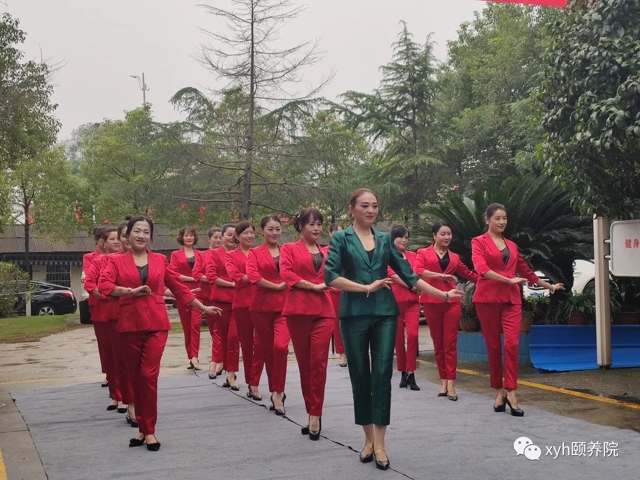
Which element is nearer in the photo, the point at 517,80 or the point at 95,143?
the point at 517,80

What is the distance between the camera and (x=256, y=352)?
8.38 meters

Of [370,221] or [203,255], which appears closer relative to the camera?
[370,221]

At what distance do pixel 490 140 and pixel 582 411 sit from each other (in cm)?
2106

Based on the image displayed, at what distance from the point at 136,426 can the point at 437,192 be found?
2165 centimetres

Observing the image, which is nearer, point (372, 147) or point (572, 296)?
point (572, 296)

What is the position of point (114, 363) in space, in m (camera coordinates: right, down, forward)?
(-2.04, 1.23, 7.88)

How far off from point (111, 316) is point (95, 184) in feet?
93.4

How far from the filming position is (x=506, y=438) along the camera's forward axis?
613 cm

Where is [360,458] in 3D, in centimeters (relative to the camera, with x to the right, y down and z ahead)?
(28, 153, 556)

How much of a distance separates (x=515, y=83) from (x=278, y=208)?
11049 mm

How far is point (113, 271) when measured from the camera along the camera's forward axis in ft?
20.7

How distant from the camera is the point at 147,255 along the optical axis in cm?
649

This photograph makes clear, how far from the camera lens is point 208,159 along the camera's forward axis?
23.2 m

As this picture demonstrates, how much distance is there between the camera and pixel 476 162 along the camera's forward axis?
2789cm

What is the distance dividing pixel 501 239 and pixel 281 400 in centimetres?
262

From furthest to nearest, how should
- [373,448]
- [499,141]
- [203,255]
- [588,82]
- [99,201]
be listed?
1. [99,201]
2. [499,141]
3. [203,255]
4. [588,82]
5. [373,448]

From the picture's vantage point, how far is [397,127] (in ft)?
88.9

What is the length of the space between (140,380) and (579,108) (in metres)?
4.77

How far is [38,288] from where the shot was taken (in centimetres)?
2775

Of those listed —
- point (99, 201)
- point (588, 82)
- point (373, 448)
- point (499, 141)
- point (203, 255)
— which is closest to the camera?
point (373, 448)

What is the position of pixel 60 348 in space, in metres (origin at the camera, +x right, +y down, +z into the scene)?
(-5.22, 2.19, 15.91)

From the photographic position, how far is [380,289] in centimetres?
558
